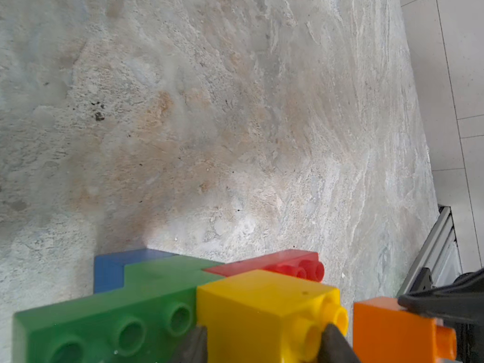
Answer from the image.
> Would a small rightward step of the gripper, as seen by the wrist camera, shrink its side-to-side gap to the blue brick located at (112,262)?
no
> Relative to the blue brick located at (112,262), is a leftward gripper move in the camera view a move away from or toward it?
toward
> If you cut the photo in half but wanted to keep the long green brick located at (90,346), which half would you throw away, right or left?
right
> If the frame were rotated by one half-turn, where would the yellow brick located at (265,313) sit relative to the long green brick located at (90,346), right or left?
left
